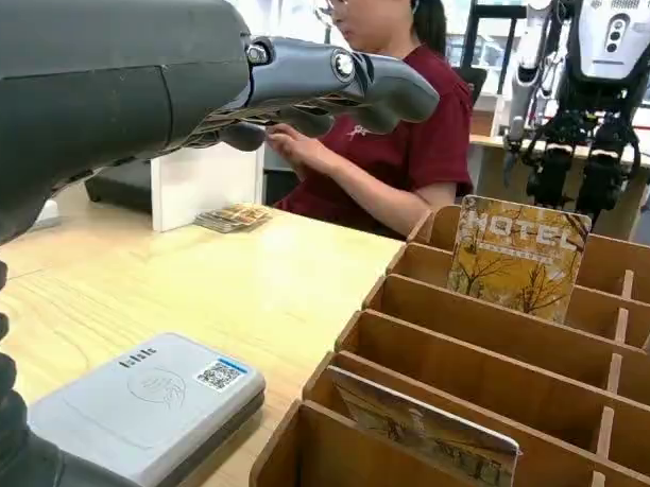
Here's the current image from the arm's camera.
The surface at 586,470 lies at a distance from the grey card reader seen at 147,396 of about 20 centimeters.
Of the two, the grey card reader seen at 147,396 and the surface at 148,295, the farther is the surface at 148,295.
The camera sees the surface at 586,470 at a depth of 15 centimeters.
